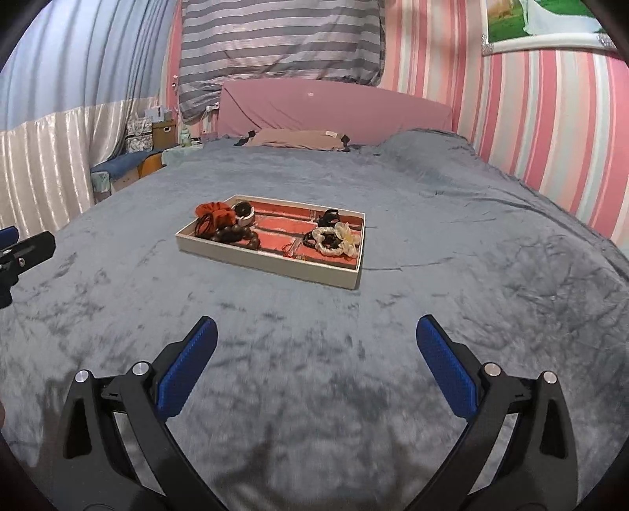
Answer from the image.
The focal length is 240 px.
distance from camera to the spot at pixel (342, 170) - 1.046 m
distance from camera to the spot at pixel (236, 310) - 0.303 m
distance from camera to the spot at pixel (108, 217) - 0.500 m
distance from camera to the spot at pixel (302, 197) - 0.695 m
distance from camera to the spot at pixel (453, 140) - 1.437 m
distance from camera to the spot at pixel (504, 124) - 1.048 m
measured depth of the spot at pixel (210, 66) - 1.502 m
Euclidean distance the spot at pixel (210, 66) to the spot at pixel (453, 140) - 2.060 m
